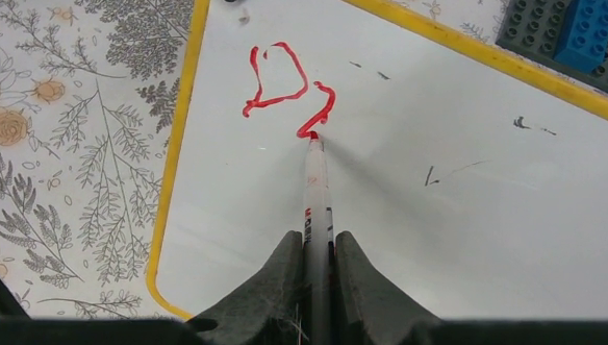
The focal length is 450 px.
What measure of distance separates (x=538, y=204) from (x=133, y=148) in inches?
10.65

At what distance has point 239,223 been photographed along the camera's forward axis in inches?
8.81

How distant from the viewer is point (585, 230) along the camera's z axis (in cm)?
17.4

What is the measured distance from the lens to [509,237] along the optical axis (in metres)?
0.185

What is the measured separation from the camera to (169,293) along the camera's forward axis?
264 millimetres

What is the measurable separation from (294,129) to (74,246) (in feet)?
0.665

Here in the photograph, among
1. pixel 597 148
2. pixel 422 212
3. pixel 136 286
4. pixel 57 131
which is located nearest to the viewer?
pixel 597 148

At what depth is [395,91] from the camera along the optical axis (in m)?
0.170

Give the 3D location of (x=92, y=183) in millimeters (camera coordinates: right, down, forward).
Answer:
(-149, 8, 322)

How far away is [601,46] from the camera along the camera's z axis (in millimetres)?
354

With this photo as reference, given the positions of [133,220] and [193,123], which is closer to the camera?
[193,123]

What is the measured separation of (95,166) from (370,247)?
219 millimetres

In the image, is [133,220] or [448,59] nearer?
[448,59]

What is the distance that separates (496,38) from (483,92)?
0.865 ft

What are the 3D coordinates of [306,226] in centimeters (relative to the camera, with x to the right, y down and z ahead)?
(0.1, 1.8, 14.7)

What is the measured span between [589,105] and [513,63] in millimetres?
31

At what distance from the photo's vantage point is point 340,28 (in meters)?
0.165

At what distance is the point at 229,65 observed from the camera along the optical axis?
0.184 meters

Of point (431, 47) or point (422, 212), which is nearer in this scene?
point (431, 47)

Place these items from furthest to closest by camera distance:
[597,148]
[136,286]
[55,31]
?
1. [55,31]
2. [136,286]
3. [597,148]

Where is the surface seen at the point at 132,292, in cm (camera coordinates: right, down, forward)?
(-11.3, 7.9, 30.0)

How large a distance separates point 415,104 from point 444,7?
10.45 inches

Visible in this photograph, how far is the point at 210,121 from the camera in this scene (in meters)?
0.200
